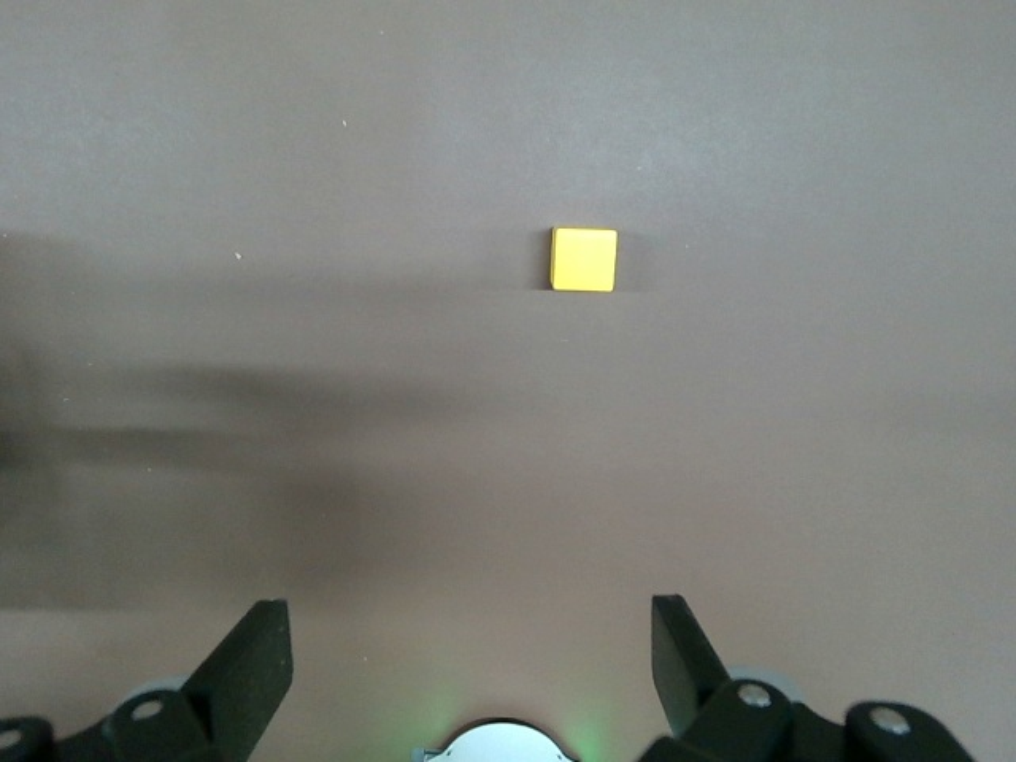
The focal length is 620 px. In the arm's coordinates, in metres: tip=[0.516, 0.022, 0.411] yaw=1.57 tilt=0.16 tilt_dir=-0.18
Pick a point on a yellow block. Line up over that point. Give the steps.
Yellow block: pixel (583, 261)
Going straight down, the gripper lands at: (508, 325)
Gap right in the image ≈ 0.065 m
Gap up in the image ≈ 0.062 m
Image right, in the arm's axes = (cos(yaw), sin(yaw)) = (cos(1.57), sin(1.57)) = (0.001, 1.000)
Image up, in the arm's axes = (-sin(yaw), cos(yaw)) = (-1.000, 0.001)
Move = gap right · image right + gap up · image up = 0.065 · (0.001, 1.000) + 0.062 · (-1.000, 0.001) = (-0.062, 0.065) m
New position = tip + move = (0.516, 0.022) + (-0.062, 0.065) = (0.454, 0.087) m
Length of the move = √((-0.062)² + 0.065²) = 0.090 m
Already lined up (within 0.02 m)? 0.090 ≥ 0.02, so no
